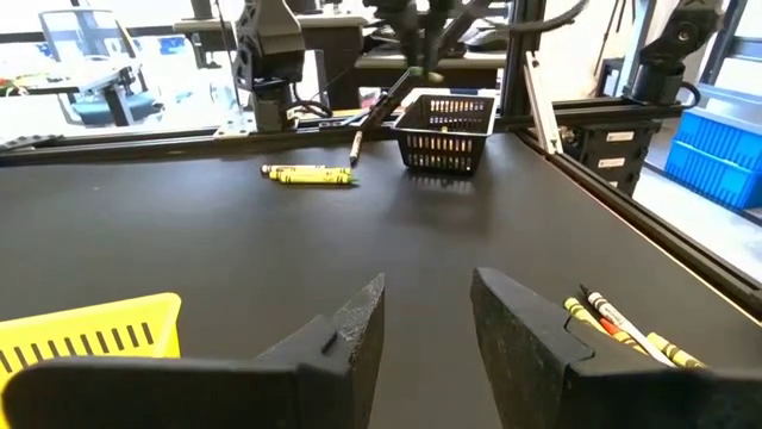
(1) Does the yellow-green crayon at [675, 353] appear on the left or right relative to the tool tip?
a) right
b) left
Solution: a
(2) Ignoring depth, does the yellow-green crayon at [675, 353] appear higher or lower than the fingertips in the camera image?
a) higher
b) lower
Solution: b
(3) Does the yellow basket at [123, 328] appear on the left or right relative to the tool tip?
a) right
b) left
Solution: b
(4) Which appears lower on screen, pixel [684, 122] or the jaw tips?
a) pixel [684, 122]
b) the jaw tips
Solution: b
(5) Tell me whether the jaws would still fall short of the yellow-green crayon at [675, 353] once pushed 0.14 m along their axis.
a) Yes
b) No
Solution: b
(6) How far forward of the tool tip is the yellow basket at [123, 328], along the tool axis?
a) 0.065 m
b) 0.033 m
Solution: a
